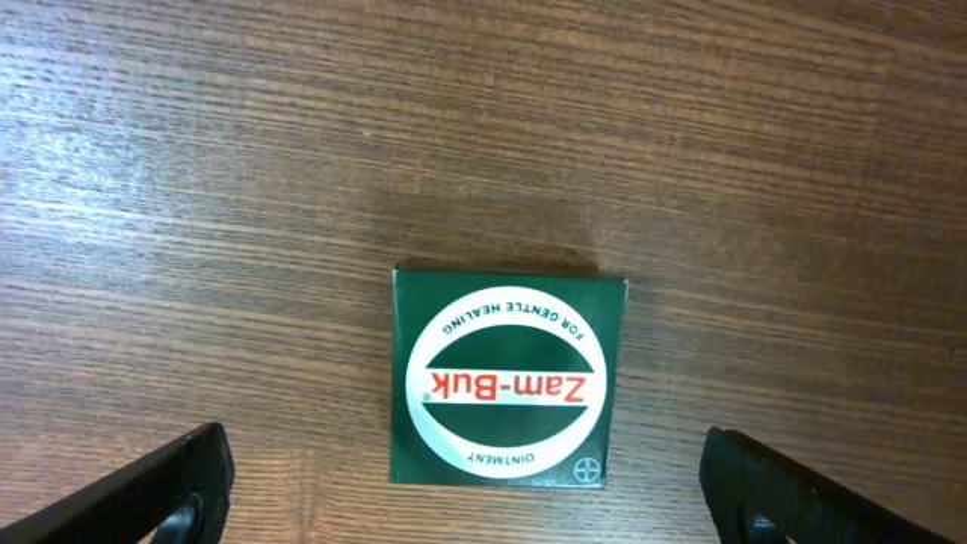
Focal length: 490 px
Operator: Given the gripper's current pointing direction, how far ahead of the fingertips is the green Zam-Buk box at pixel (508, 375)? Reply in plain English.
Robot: Measured along the approach axis, the fingertips are short of the green Zam-Buk box at pixel (508, 375) by 0.039 metres.
